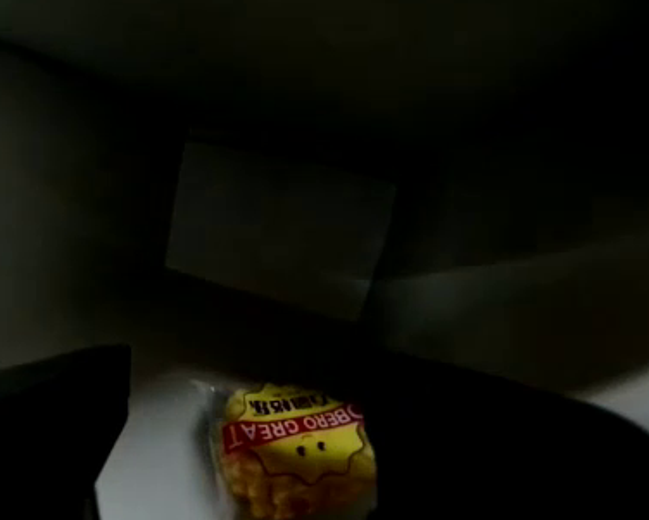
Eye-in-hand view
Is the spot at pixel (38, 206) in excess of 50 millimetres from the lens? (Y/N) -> Y
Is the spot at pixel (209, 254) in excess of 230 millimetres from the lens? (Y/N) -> Y
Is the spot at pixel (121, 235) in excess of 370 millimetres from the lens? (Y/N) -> N
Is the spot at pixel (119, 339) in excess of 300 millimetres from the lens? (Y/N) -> N
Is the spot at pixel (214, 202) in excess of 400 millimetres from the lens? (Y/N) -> N
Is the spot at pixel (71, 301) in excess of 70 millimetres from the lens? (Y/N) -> Y
